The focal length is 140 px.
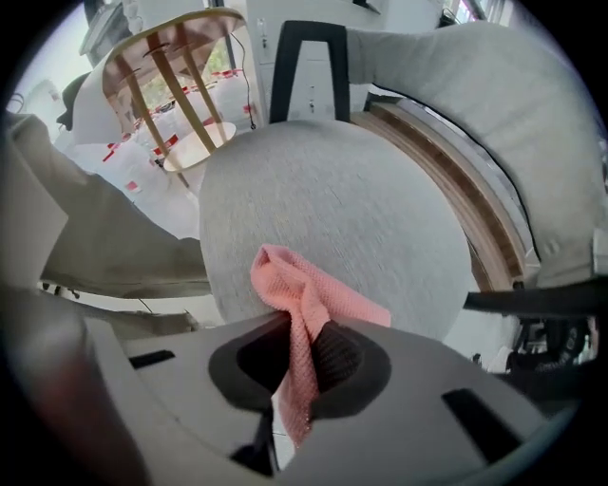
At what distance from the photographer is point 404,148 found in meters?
0.74

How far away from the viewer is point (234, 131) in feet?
1.75

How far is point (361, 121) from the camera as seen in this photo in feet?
2.86

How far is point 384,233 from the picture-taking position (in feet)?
0.44

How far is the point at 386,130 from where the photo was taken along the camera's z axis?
32.58 inches

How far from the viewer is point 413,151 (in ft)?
2.42

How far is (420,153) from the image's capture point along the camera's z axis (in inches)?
29.01

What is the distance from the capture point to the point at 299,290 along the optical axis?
0.10 m

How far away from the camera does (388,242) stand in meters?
0.13
